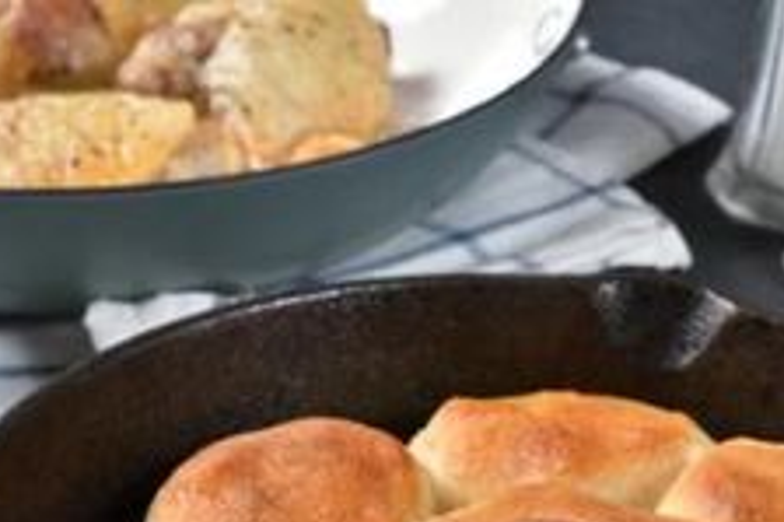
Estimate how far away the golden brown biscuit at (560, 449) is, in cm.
87.0
